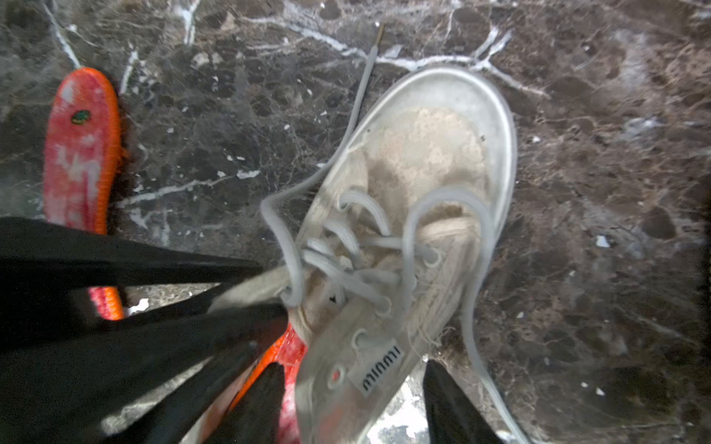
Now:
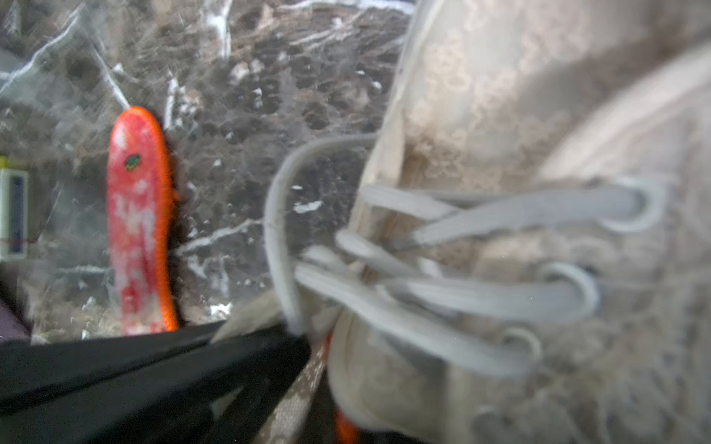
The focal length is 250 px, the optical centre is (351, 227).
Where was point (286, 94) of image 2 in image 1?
[239, 85]
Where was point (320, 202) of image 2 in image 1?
[258, 171]
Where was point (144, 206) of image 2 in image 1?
[90, 158]
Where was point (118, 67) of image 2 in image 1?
[72, 28]
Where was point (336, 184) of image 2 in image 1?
[272, 159]
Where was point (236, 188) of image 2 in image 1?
[186, 154]
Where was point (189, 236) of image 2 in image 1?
[134, 191]
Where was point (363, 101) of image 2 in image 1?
[298, 101]
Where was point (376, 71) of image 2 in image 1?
[309, 81]
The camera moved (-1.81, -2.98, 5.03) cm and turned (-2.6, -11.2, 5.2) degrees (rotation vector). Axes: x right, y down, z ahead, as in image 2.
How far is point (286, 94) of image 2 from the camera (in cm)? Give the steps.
In image 1: (239, 85)
Lens distortion: small, but non-square pixels can throw off triangulation
Depth by eye ≈ 15.7 cm
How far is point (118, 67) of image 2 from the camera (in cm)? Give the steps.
In image 1: (72, 28)
Lens distortion: small, but non-square pixels can throw off triangulation
Depth by eye ≈ 22.2 cm
